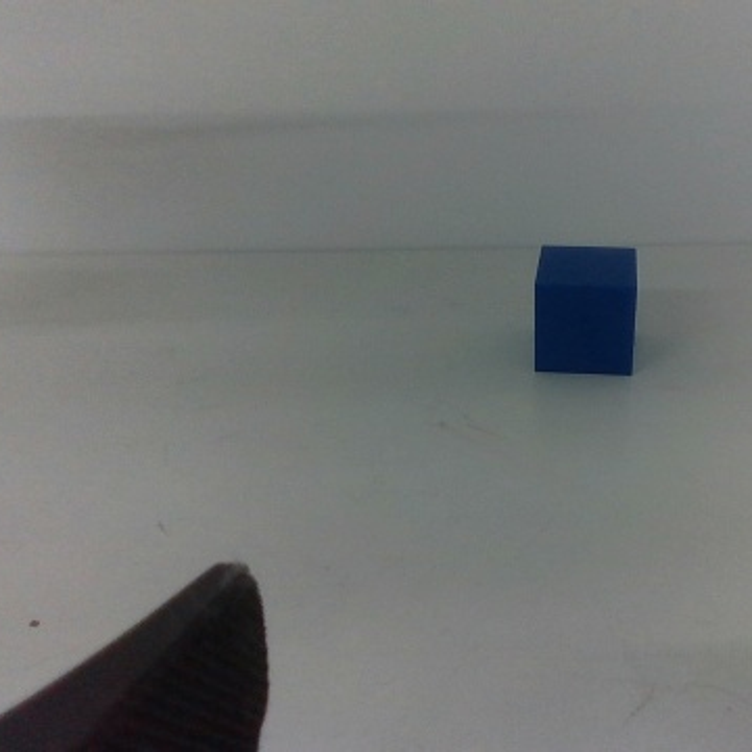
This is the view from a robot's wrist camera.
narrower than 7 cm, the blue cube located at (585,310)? yes
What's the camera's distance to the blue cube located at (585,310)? 46.7 cm
